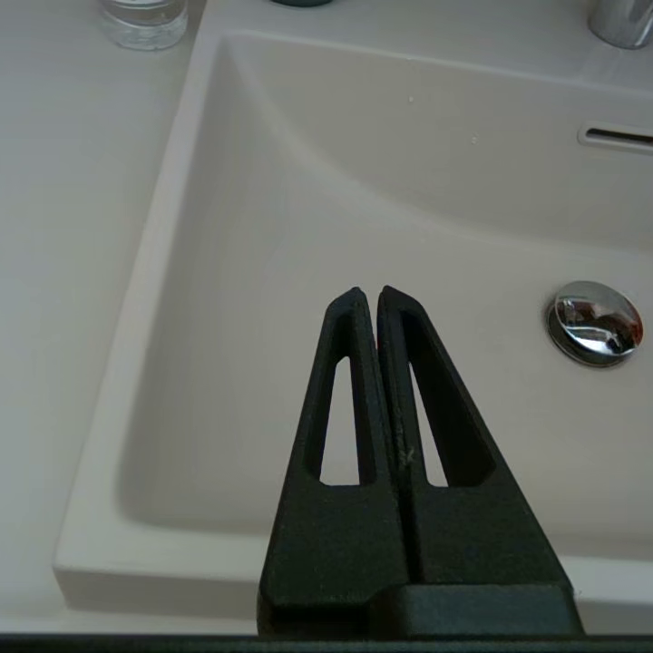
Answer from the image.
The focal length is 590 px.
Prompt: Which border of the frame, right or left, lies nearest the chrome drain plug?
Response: right

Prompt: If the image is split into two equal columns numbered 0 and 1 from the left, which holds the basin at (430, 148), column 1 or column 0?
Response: column 1

